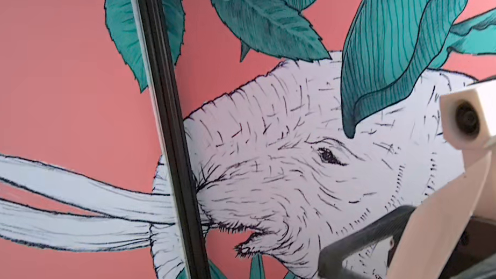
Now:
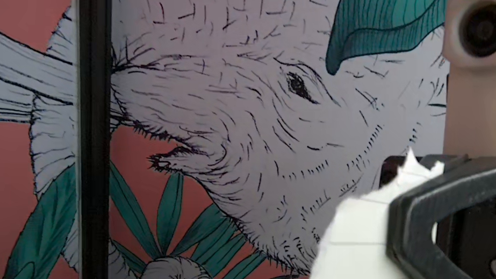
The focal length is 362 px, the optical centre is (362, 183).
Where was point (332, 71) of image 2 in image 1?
[350, 135]
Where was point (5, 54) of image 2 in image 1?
[127, 202]
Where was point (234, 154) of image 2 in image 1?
[294, 226]
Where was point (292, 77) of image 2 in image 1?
[321, 151]
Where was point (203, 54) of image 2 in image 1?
[254, 156]
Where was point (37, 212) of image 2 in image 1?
out of view
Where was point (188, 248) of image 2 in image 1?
out of view
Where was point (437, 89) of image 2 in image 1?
[440, 120]
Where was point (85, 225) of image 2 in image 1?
out of view
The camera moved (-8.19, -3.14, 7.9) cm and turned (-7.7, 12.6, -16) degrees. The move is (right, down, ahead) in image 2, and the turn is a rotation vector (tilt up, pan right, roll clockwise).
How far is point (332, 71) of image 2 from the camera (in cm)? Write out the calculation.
Match in image 1: (350, 135)
Lens distortion: small, but non-square pixels can throw off triangulation
Depth ≈ 55.9 cm
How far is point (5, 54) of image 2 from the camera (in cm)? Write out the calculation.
Match in image 1: (127, 202)
Lens distortion: small, but non-square pixels can throw off triangulation
Depth ≈ 45.3 cm
